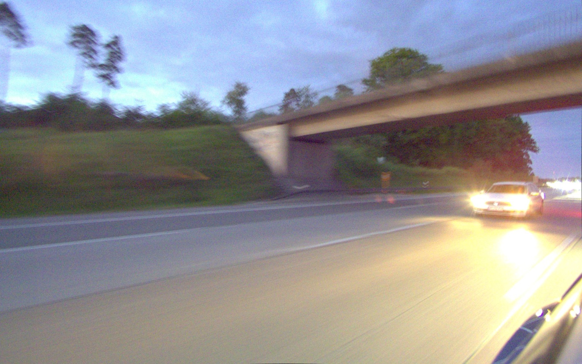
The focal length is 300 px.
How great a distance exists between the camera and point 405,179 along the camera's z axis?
39361 millimetres

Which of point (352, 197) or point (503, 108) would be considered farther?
point (352, 197)

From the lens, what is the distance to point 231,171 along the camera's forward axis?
21795mm

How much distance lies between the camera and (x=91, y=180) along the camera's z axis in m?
16.2

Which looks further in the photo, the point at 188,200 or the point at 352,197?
the point at 352,197

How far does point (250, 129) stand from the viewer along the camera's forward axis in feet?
88.0

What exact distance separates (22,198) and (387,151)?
5734cm

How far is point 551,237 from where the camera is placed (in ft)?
25.5

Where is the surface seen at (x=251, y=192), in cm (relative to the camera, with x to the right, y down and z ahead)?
(-240, 93, 2016)

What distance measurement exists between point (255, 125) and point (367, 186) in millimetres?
12824

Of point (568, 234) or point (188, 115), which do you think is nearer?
point (568, 234)

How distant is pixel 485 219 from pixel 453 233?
168 inches

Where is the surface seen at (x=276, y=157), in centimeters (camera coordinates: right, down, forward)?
(-81, -160, 2405)

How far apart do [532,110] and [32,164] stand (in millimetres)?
26192

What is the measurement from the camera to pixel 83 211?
13.4 m

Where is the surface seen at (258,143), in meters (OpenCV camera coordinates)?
(-2.50, -2.91, 26.00)

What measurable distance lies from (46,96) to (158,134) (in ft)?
108

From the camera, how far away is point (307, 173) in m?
25.5

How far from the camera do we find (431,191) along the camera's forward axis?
3469cm

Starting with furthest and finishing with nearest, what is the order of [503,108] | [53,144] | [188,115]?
[188,115]
[53,144]
[503,108]

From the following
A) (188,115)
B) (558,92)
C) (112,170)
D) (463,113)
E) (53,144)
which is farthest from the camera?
(188,115)

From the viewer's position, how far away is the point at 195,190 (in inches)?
786

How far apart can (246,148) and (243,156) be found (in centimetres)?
155
